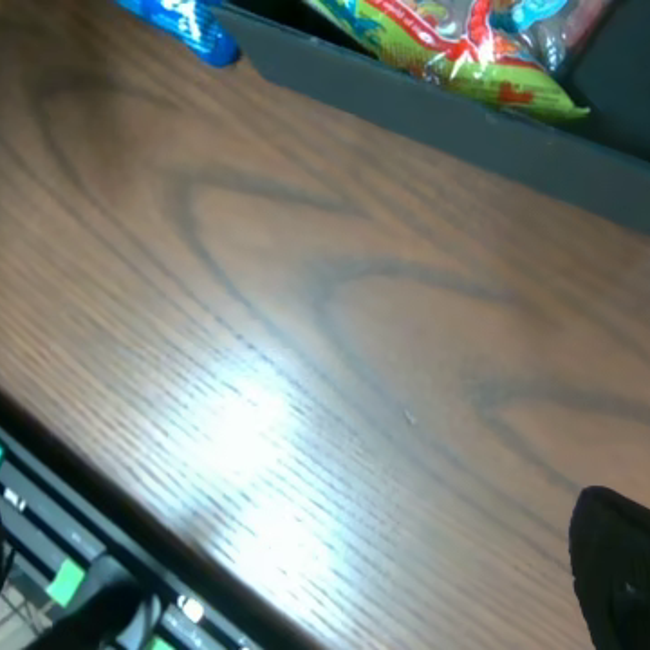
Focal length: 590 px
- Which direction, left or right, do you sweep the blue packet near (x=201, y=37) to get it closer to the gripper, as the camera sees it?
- Right.
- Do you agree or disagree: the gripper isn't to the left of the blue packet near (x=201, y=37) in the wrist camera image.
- Agree.
